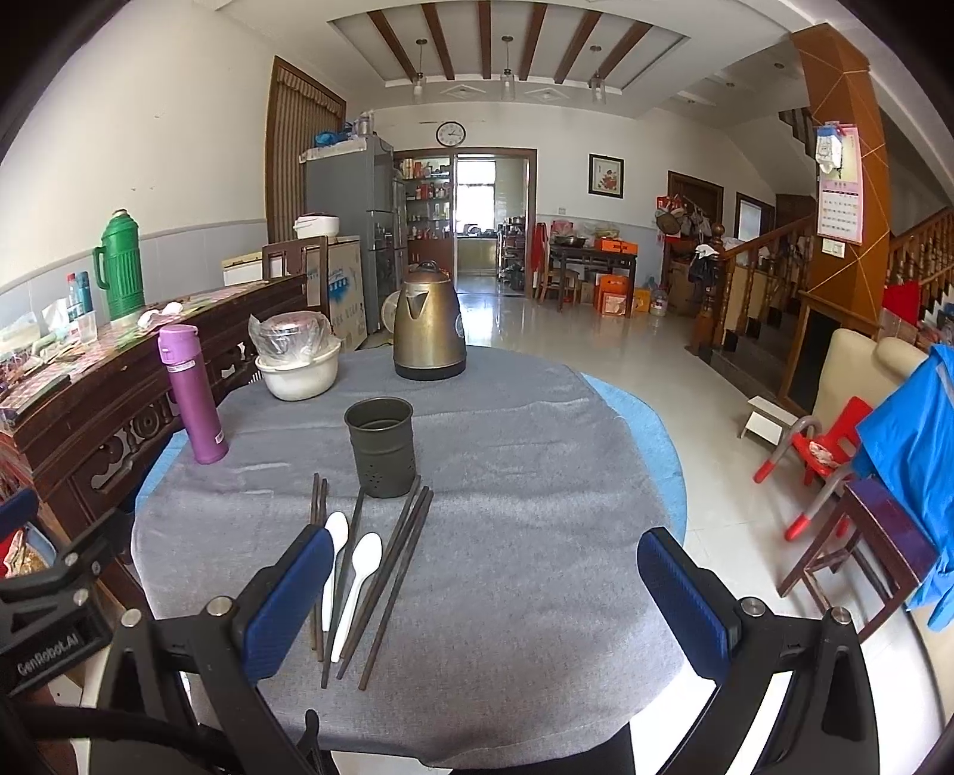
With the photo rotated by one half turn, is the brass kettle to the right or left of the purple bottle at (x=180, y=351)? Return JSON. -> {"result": "left"}
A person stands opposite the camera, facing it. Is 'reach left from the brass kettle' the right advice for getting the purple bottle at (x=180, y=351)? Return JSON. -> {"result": "no"}
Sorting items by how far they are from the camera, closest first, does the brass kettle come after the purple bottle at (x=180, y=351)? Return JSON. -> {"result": "yes"}
